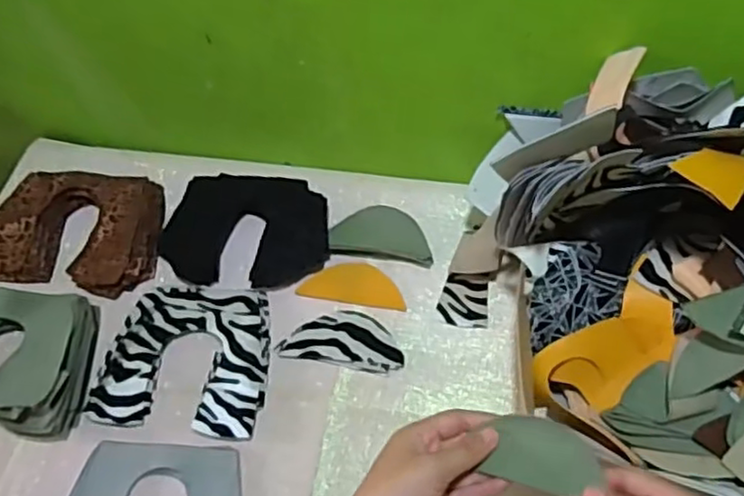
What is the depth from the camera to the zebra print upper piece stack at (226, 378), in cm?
64.5
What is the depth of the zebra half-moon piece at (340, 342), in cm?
65.6
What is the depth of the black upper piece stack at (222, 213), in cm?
71.6
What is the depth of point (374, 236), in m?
0.698
